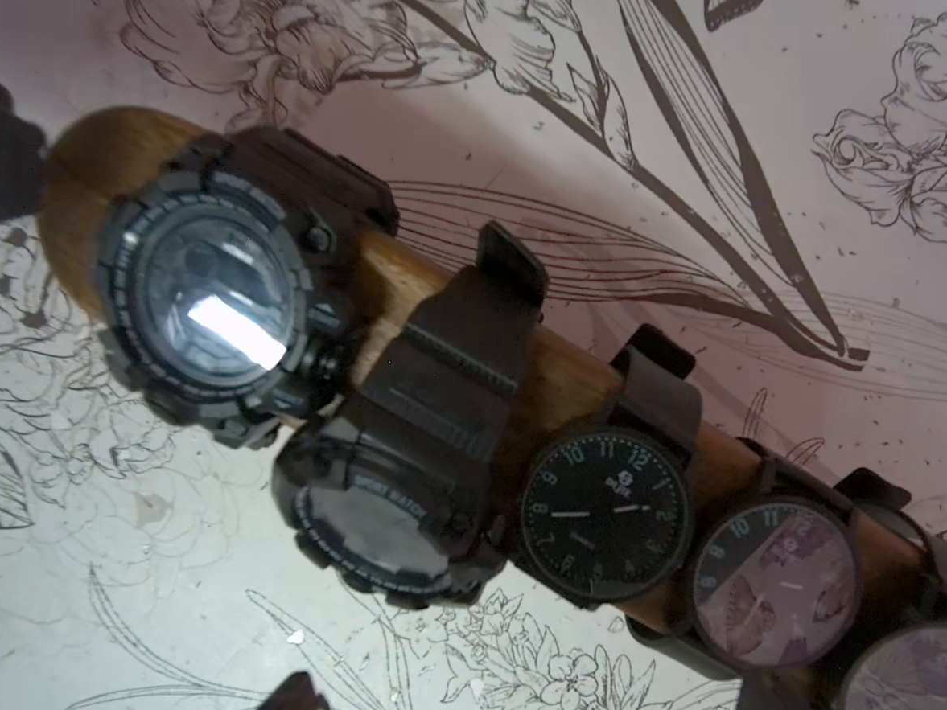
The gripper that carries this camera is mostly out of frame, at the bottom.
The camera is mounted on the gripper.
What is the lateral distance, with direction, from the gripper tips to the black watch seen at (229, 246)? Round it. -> left 2 inches
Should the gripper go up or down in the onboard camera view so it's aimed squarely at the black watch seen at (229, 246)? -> up
